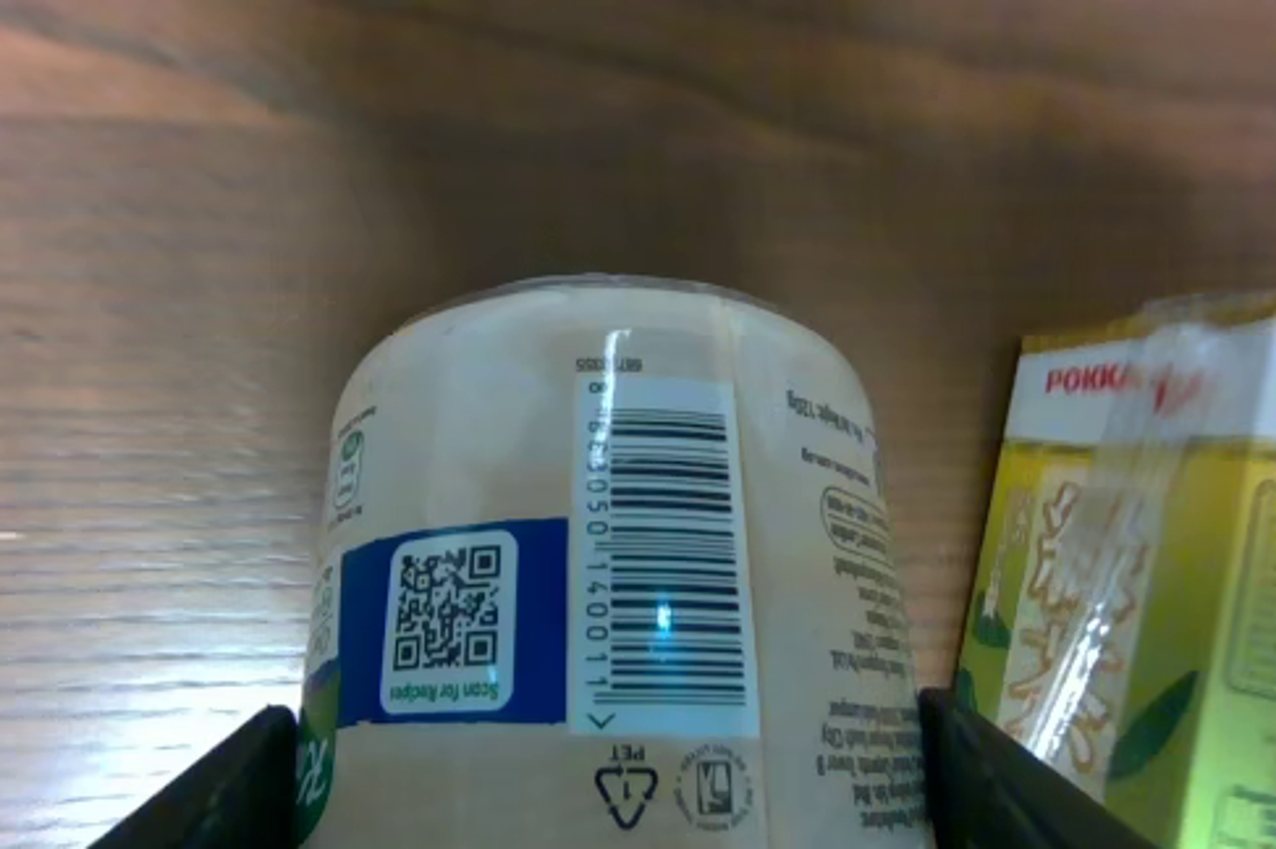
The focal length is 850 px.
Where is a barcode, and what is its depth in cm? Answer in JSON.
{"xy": [664, 632], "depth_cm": 6.8}
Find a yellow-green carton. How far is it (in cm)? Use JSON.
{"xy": [1240, 721], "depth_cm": 11.3}
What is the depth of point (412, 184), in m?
0.147
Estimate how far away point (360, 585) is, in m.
0.076
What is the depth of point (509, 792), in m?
0.065
